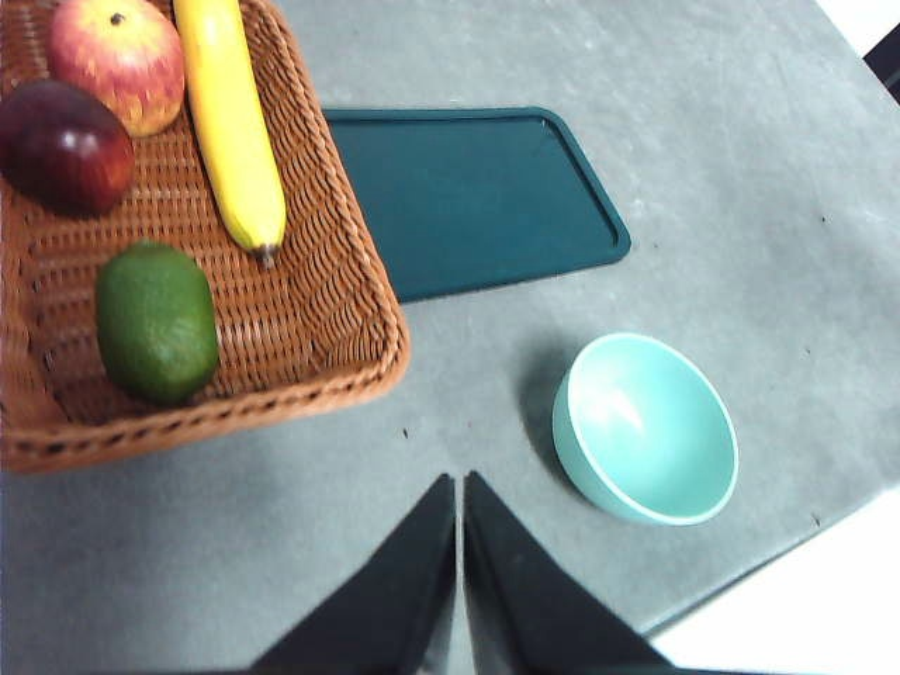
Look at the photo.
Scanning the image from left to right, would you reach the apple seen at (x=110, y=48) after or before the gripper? before
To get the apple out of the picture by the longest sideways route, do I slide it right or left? right
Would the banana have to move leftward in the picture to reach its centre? no
